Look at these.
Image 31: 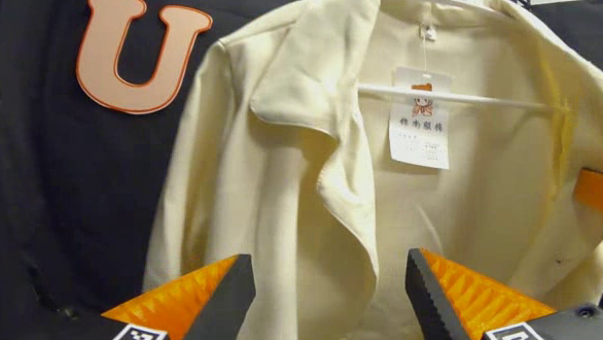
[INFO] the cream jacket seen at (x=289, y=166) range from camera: 22 cm.
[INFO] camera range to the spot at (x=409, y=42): 24 cm.
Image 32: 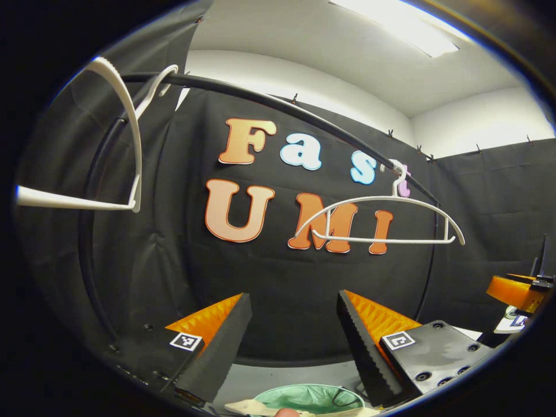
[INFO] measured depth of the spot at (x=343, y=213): 94 cm.
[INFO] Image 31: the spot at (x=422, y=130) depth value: 24 cm.
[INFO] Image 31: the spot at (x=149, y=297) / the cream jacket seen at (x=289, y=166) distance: 14 cm.
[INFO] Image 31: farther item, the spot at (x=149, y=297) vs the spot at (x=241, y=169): The spot at (x=241, y=169).
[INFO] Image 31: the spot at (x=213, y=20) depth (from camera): 71 cm.
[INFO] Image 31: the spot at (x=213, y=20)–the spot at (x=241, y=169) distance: 66 cm.
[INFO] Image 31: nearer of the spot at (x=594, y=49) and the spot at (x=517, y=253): The spot at (x=517, y=253).
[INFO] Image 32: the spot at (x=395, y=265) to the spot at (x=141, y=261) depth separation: 27 cm.
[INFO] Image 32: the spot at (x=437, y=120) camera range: 148 cm.
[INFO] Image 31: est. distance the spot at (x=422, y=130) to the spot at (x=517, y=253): 15 cm.
